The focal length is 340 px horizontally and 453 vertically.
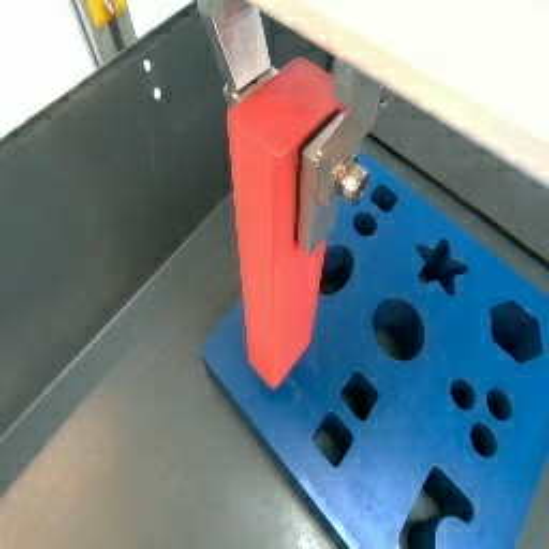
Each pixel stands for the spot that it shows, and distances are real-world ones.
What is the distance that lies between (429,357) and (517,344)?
9.8 centimetres

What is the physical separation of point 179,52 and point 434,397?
0.299 m

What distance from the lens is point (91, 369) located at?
31.4cm

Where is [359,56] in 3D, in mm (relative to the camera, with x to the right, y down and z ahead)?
(21, -38, 77)

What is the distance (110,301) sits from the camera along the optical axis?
12.86 inches

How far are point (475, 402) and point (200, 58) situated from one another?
0.316 meters

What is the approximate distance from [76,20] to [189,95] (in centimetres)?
10.8

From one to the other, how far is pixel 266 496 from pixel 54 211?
0.791ft

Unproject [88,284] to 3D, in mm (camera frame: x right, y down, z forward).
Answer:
(-164, 7, 303)

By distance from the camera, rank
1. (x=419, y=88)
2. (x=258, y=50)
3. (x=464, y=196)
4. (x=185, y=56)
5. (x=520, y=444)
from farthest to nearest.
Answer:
(x=464, y=196), (x=185, y=56), (x=520, y=444), (x=258, y=50), (x=419, y=88)

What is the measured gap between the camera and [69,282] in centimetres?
28.9

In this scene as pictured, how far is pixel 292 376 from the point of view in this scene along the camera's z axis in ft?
0.852

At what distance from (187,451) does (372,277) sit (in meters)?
0.195

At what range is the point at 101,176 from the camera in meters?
0.280

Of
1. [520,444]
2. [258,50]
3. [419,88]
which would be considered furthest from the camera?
[520,444]

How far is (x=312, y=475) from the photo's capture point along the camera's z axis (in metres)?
0.232

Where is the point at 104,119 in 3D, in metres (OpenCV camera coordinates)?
(-0.131, -0.093, 0.265)

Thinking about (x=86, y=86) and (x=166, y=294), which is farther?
(x=166, y=294)

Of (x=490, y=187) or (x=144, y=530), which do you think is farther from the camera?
(x=490, y=187)

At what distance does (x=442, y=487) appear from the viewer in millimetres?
243

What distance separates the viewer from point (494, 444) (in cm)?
24.1

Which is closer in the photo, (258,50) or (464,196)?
(258,50)

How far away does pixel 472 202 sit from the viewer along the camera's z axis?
0.378 meters
